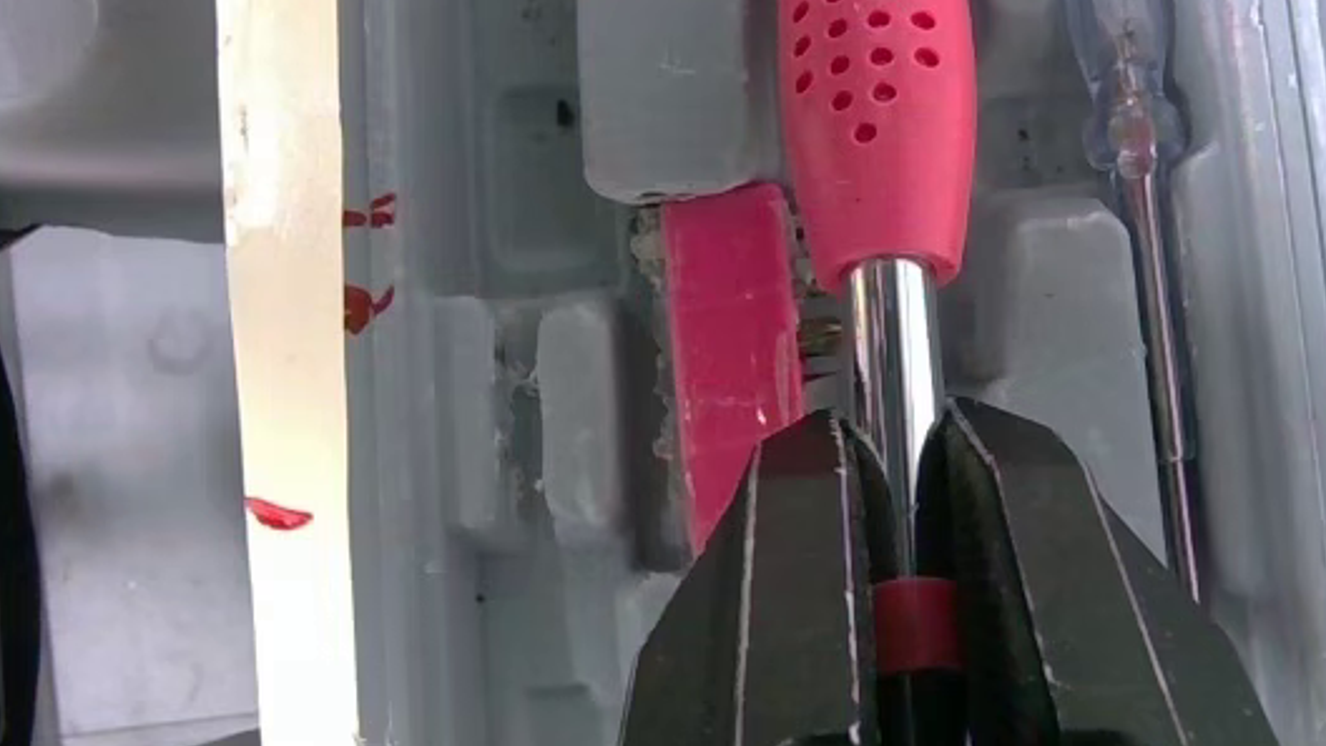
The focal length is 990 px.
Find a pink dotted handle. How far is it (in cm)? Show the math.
Location: (872, 54)
Opposite edges: (778, 34), (969, 28)
Span in pixels = √((969 - 778)² + (34 - 28)²) = 191 px
True span ≈ 2.1 cm
Depth = focal length × true span / span in pixels = 990 × 2.1 / 191 = 10.9 cm
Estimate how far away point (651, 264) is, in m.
0.12
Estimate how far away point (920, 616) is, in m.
0.08
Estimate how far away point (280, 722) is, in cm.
14.3
